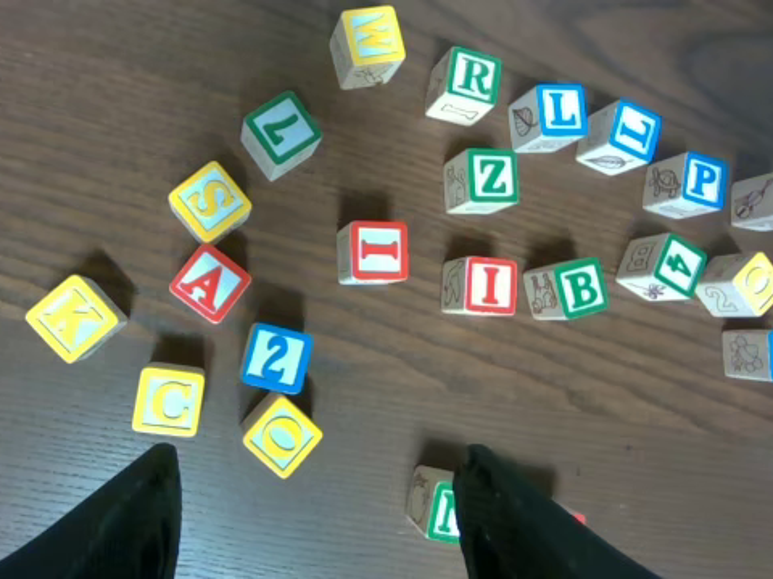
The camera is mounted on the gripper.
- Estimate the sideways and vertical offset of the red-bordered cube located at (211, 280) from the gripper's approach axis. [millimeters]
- Shift 49 millimeters to the left and 34 millimeters down.
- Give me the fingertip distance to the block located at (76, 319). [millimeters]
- The gap is 179 millimeters.
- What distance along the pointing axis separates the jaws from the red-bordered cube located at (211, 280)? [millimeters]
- Still 156 millimeters.
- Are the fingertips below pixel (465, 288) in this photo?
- Yes.
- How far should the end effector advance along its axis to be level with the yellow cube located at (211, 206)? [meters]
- Roughly 0.174 meters.
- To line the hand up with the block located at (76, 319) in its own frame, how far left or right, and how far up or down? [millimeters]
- Aligning the claw with the block located at (76, 319) in the end effector's frame takes 108 millimeters to the left and 44 millimeters down.
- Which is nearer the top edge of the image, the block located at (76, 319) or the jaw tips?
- The block located at (76, 319) is nearer the top of the image than the jaw tips.
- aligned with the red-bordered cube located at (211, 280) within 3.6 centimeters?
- No
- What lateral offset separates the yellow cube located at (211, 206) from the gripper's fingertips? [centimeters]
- I'd say 4.9 centimeters to the left.
